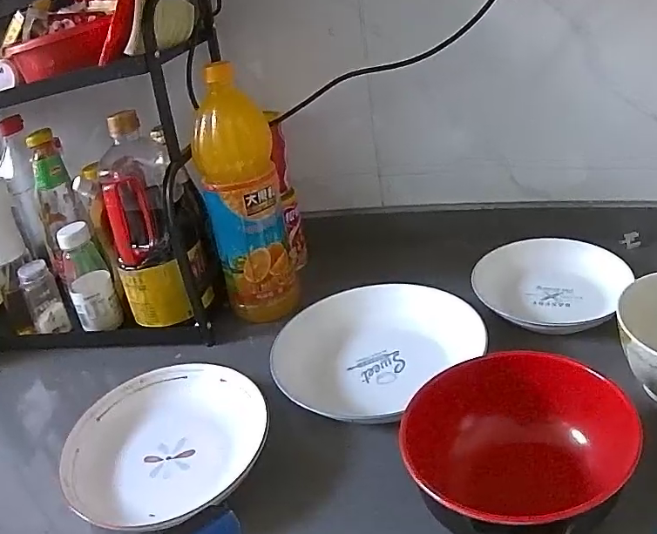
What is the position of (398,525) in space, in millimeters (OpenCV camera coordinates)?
(49, 193, 452)

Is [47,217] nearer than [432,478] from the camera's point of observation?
No

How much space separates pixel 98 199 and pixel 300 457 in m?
0.389

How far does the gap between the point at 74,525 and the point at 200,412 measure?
0.163 m

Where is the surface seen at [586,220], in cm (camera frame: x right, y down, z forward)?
(31.9, -6.4, 75.7)

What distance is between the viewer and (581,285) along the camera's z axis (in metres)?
0.674

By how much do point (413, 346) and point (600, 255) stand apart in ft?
0.803

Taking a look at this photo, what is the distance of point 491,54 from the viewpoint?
0.701 m

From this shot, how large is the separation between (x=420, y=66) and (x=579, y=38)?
0.188 meters

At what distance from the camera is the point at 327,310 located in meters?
0.670

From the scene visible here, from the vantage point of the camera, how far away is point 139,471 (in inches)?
21.38

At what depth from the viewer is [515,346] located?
61.1cm

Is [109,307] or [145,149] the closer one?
[145,149]

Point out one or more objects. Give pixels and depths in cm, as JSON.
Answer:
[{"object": "white flower-printed plate", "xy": [165, 449], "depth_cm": 56.3}, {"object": "glossy red-and-black bowl", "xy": [521, 449], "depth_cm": 46.4}, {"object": "dark grey stone counter", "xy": [342, 531], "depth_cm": 45.7}]

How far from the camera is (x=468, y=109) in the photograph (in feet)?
2.426

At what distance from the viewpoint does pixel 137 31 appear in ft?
1.899

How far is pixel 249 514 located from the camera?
48.7 cm

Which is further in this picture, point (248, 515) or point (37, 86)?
point (37, 86)
